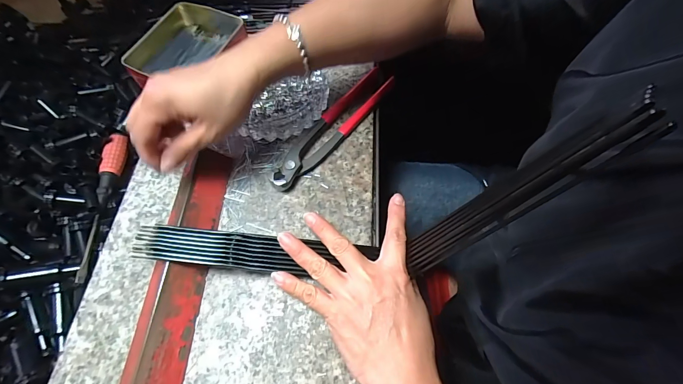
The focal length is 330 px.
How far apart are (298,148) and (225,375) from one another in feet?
0.718

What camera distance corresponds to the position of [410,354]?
9.57 inches

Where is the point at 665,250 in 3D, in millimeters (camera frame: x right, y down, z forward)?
(167, 30, 169)

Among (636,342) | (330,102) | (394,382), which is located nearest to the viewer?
(636,342)

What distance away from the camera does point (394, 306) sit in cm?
25.5

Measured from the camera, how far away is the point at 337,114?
0.381m

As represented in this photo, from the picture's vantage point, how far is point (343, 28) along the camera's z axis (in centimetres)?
28.6

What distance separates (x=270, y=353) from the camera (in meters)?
0.273

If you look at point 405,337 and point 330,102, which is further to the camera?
point 330,102

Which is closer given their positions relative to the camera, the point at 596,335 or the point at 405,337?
the point at 596,335

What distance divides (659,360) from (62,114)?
0.533 m

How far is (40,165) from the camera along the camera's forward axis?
336 mm

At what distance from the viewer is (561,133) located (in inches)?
9.23

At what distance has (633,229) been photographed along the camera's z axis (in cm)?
18.7

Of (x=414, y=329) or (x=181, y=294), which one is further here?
(x=181, y=294)

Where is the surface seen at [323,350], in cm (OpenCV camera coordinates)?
(-1.5, 13.3, 27.3)

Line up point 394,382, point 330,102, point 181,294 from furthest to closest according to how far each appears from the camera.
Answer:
1. point 330,102
2. point 181,294
3. point 394,382

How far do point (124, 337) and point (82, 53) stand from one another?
0.404m

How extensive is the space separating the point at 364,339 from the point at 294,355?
0.214ft

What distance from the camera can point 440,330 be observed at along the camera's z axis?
1.498 ft

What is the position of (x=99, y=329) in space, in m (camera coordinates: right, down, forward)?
(-0.209, 0.119, 0.283)

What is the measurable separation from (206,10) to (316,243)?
1.104 ft

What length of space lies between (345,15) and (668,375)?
1.037 feet
